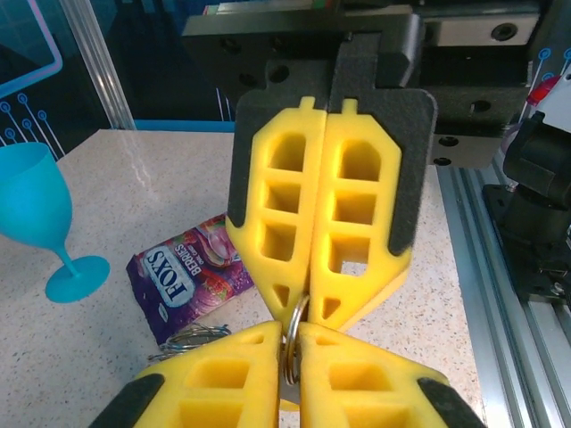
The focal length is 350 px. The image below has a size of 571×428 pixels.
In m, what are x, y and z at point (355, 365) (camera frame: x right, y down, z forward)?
(0.014, 0.031, 0.070)

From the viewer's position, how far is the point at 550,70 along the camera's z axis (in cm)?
57.8

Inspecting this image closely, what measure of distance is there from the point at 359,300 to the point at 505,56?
8.1 centimetres

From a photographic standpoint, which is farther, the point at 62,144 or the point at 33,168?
the point at 62,144

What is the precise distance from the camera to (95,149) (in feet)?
2.293

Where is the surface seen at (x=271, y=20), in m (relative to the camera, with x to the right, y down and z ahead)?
(-0.004, -0.054, 0.097)

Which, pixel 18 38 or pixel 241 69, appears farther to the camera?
pixel 18 38

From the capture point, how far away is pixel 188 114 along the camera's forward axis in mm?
788

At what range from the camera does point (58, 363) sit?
0.341 m

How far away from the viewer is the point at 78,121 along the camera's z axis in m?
0.715

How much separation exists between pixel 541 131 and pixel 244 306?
0.348 metres

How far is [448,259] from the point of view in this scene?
40.5cm

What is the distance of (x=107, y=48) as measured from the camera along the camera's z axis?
0.724 metres

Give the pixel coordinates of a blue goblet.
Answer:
(39, 205)

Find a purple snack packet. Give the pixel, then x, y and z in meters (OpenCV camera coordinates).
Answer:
[187,276], at (-0.107, 0.069, 0.380)

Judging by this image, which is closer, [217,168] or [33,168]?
[33,168]

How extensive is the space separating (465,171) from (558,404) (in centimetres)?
34.7

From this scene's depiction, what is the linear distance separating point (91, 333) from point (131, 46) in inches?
23.50

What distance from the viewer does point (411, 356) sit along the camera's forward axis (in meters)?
0.319
